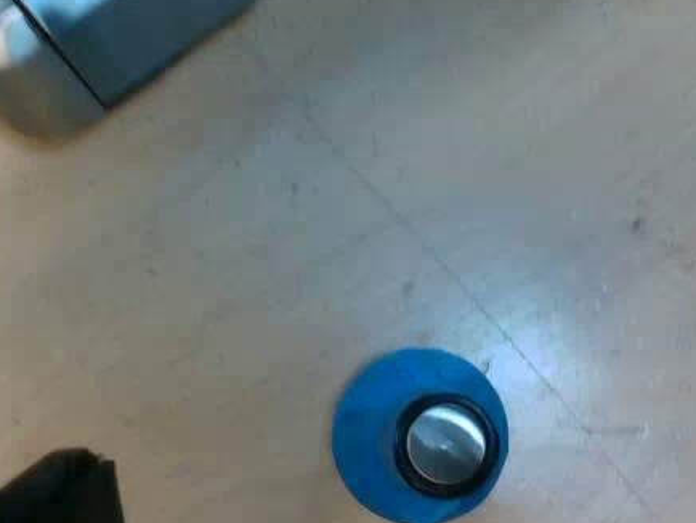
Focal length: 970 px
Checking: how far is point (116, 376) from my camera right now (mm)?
279

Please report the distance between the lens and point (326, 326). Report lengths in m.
0.283

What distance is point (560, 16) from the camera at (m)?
0.302

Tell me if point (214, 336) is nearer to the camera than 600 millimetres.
Yes

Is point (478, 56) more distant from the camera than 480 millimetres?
No

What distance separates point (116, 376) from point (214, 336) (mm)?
29

